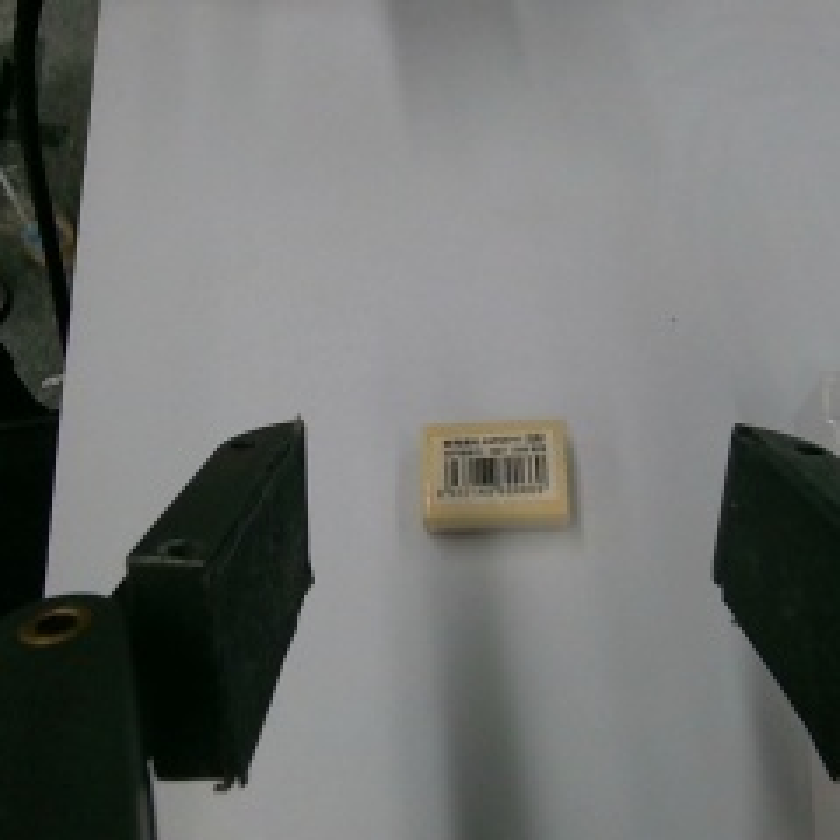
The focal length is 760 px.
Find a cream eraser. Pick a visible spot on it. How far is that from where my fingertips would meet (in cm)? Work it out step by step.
Where the fingertips would meet: pixel (500, 464), depth: about 11.2 cm
Cream eraser: pixel (495, 463), depth: about 16.9 cm
Forward = object depth - fingertip depth = 16.9 - 11.2 = 5.7 cm
Right of the fingertips: about 0.3 cm
Down from the fingertips: about 0.3 cm
Distance = sqrt(forward^2 + right^2 + down^2) = sqrt(5.7^2 + 0.3^2 + 0.3^2) = 5.7 cm
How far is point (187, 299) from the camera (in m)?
0.209
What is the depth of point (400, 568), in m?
0.174
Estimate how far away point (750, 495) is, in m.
0.090
